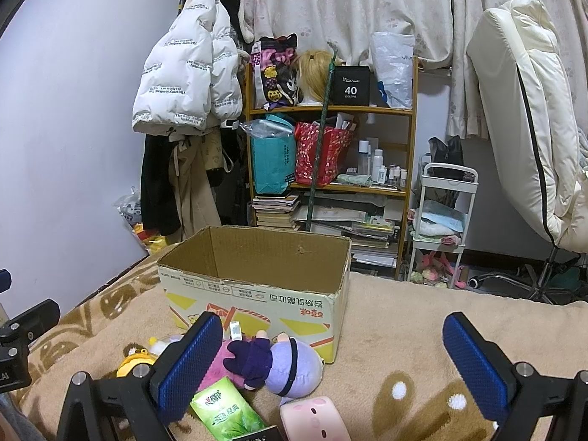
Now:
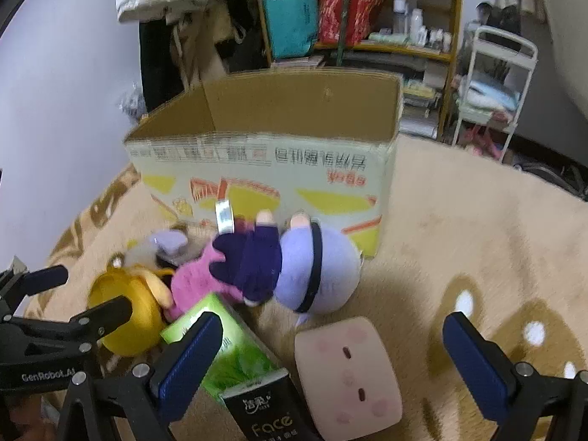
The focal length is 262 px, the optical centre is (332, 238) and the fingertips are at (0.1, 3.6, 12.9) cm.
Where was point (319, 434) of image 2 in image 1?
out of view
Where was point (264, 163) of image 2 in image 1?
[262, 301]
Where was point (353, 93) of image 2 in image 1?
[317, 250]
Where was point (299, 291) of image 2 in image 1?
[283, 379]
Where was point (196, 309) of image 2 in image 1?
[210, 388]
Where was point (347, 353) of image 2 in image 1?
[314, 411]
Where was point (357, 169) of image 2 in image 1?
[318, 308]
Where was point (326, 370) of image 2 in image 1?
[301, 419]
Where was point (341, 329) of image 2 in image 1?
[309, 399]
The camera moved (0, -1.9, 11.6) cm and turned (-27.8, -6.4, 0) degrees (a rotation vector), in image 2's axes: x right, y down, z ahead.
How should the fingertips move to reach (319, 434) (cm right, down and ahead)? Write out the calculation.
Match in image 1: out of view, so can't triangulate
Estimated depth ≈ 13.1 cm
Right of the camera ≈ -0.8 cm
Down from the camera ≈ 12.4 cm
From the fingertips = (right, down, depth) - fingertips = (-0.8, 12.4, 13.1) - (0.1, 3.6, 12.9) = (-0.9, 8.8, 0.2) cm
Would closing now pinch that exact spot? no
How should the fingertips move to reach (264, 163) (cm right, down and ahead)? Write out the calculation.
Match in image 1: (262, 301)
Lens distortion: small
With the camera's turn undone = (262, 301) rotated by (27.8, 6.4, 0) degrees = (293, 171)
Parallax in x = 293 - 264 = 29 px
Pixels from centre = 293 - 332 = -39 px
Depth = (focal length × move right - pixels from centre × move ahead) / parallax = (262 × 0 - (-39) × 11.6) / 29 = (0 - (-452.4)) / 29 = 452.4 / 29 = 15.6 cm
Right of the camera ≈ -4.3 cm
Down from the camera ≈ -4.7 cm
From the fingertips = (right, down, depth) - fingertips = (-4.3, -4.7, 15.6) - (0.1, 3.6, 12.9) = (-4.4, -8.3, 2.7) cm
Would closing now pinch that exact spot? no
